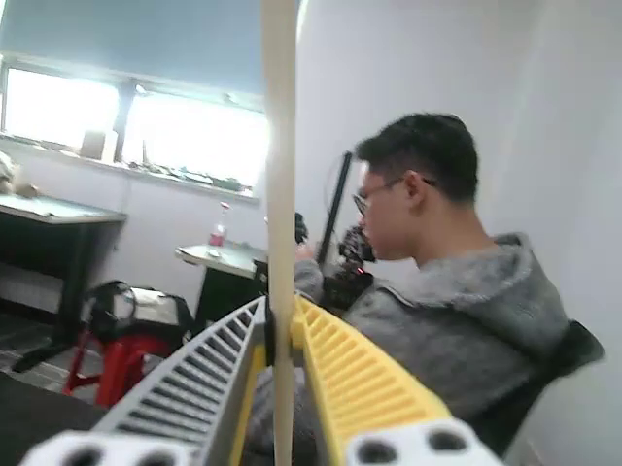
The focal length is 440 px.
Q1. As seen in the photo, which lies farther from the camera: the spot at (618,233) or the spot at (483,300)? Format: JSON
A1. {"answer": "spot at (618,233)"}

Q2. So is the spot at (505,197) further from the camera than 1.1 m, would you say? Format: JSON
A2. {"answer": true}

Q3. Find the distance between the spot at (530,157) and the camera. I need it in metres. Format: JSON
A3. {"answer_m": 1.82}

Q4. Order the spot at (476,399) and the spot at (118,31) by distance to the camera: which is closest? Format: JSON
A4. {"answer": "spot at (476,399)"}

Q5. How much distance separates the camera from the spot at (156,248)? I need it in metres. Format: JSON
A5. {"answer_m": 2.14}

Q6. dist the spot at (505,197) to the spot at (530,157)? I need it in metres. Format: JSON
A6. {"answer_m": 0.19}

